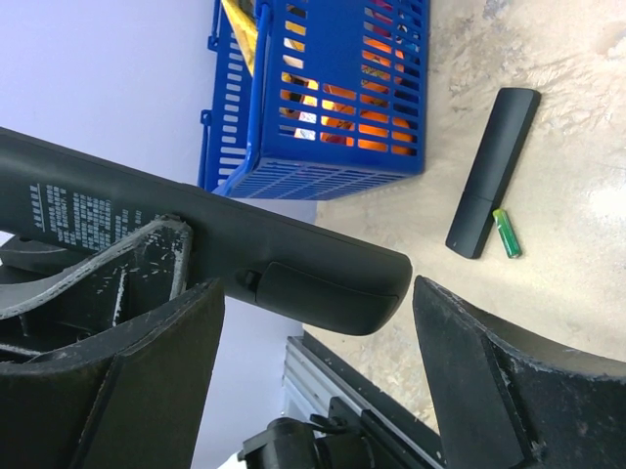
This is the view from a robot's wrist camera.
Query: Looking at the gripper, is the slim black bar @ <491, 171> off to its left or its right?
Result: Right.
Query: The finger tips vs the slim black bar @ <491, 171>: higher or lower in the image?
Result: Lower.
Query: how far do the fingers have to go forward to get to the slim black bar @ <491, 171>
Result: 7.0 inches.
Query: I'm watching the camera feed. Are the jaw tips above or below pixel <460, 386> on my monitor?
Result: Above.
